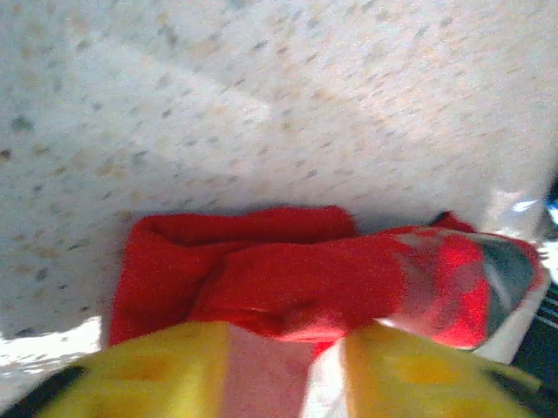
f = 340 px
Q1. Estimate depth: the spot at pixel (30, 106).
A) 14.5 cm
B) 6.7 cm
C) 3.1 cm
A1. B

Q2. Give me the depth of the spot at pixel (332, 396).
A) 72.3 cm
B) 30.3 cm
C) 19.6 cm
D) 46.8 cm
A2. C

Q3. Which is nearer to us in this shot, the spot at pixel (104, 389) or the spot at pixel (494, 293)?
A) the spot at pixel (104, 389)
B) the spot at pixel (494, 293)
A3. A

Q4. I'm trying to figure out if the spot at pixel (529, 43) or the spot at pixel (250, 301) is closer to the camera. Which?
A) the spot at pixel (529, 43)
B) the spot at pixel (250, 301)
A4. B

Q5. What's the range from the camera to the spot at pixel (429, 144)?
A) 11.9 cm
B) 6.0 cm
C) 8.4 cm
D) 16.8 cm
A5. D

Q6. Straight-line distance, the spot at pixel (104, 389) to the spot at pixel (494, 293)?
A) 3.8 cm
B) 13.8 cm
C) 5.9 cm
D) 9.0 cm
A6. B

